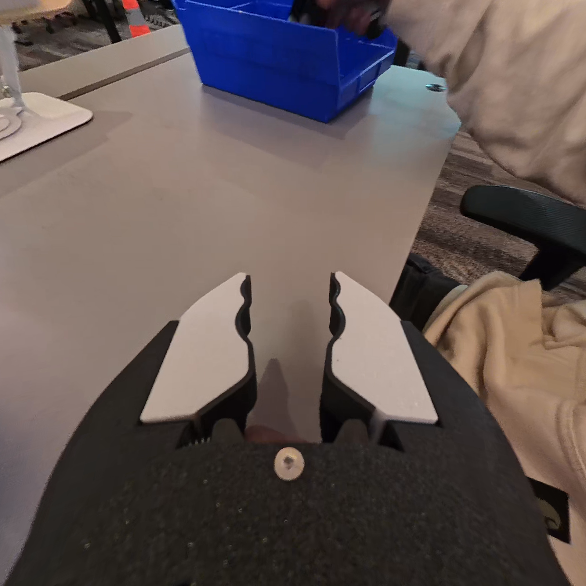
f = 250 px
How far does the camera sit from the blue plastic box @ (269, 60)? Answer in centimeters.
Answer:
The estimated depth of the blue plastic box @ (269, 60) from the camera is 35 centimeters.
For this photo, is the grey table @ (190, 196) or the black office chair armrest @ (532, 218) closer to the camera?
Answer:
Between the grey table @ (190, 196) and the black office chair armrest @ (532, 218), the lens is nearest to the grey table.
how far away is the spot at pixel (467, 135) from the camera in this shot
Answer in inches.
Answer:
The spot at pixel (467, 135) sits 72 inches from the camera.
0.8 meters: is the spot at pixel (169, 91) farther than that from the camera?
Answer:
No.
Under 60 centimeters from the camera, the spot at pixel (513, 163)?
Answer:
Yes.
